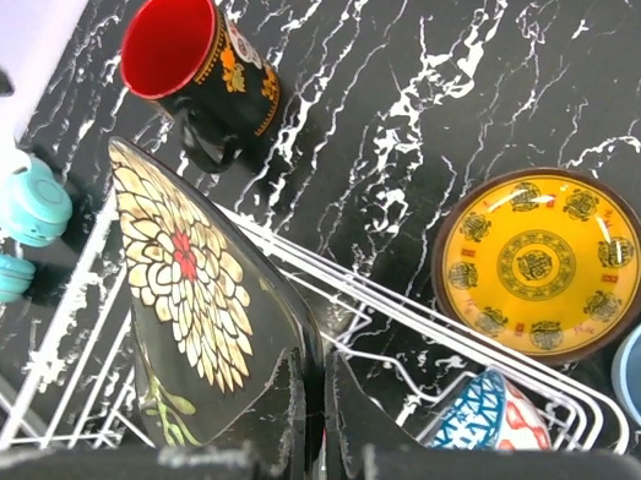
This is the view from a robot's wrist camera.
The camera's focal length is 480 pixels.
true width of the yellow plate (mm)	149
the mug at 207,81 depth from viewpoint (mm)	403
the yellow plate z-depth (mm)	365
